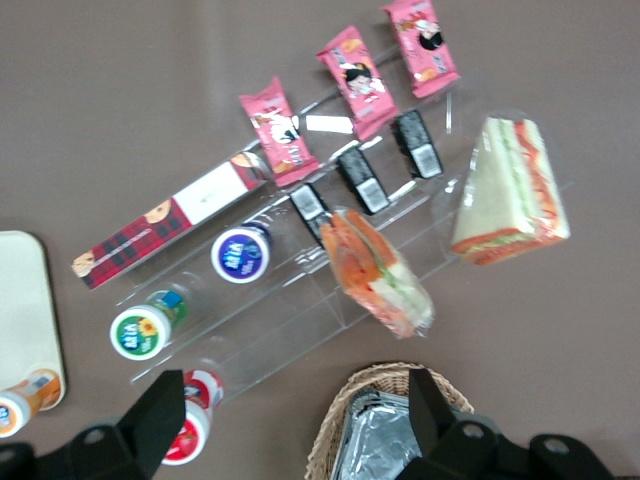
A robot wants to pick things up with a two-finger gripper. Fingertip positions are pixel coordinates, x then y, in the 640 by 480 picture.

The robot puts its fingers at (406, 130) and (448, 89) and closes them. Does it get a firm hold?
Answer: No

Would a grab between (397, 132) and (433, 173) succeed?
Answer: No

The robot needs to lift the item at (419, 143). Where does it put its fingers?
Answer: [[385, 159], [441, 138]]

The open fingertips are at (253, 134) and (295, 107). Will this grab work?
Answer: Yes

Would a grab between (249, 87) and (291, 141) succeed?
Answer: No

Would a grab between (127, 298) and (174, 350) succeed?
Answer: Yes

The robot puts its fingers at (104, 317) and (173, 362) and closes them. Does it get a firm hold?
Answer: Yes

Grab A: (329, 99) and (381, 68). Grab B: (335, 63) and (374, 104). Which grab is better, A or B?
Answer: A

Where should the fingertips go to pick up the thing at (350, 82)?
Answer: [[329, 101], [381, 66]]

